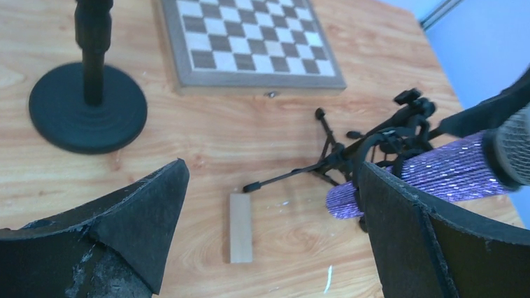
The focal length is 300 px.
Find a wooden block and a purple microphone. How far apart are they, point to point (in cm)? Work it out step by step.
Wooden block: pixel (241, 224), depth ≈ 33.9 cm
Purple microphone: pixel (509, 157), depth ≈ 16.3 cm
Offset across the image ≈ 18.8 cm
Depth offset = 33.9 - 16.3 = 17.6 cm
Straight-line distance = √(offset across the image² + depth offset²) = √(18.8² + 17.6²) = 25.8 cm
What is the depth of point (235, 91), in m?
0.42
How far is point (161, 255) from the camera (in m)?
0.12
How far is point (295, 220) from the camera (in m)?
0.39
